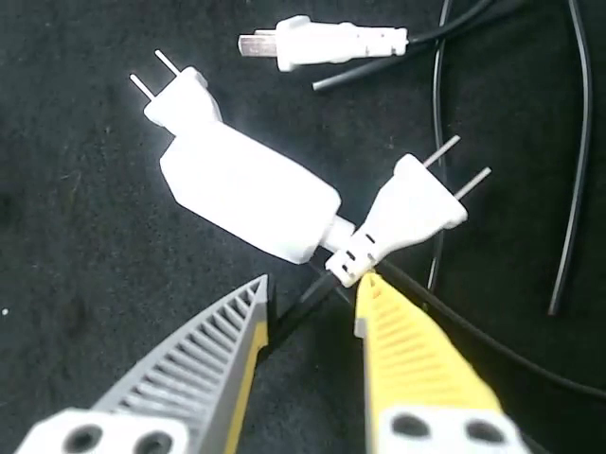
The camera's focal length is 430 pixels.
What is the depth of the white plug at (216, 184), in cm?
13.7
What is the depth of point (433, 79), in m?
0.143
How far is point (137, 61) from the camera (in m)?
0.174
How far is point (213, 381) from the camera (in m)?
0.087
